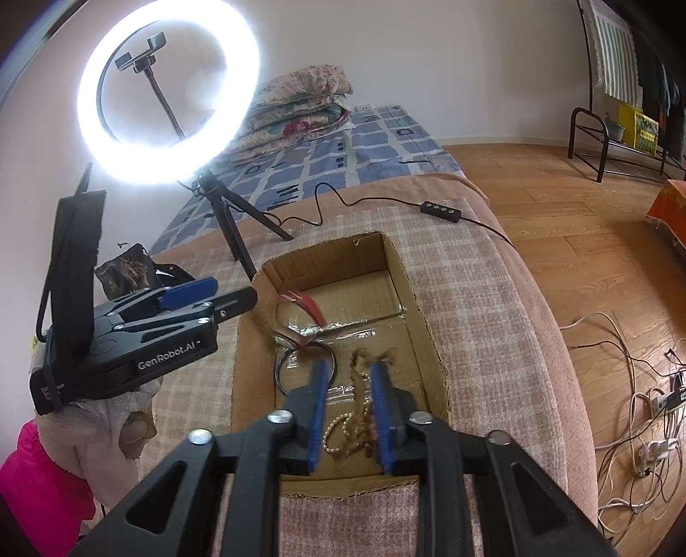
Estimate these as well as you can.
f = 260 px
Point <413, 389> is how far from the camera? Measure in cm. ~23.0 centimeters
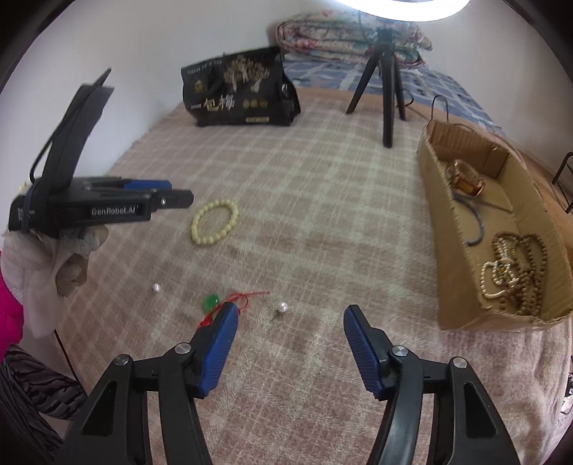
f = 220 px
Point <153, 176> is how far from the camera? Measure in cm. ~31.7 centimeters
